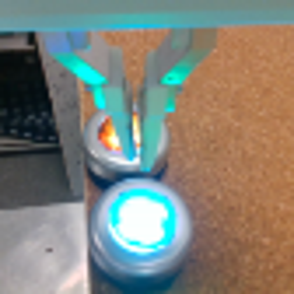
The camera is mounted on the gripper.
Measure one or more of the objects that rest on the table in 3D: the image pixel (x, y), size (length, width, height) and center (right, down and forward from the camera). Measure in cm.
1. round silver push light: [141, 229]; [6.7, 6.5, 4.3]; [-0.4, 5.8, 25.2] cm

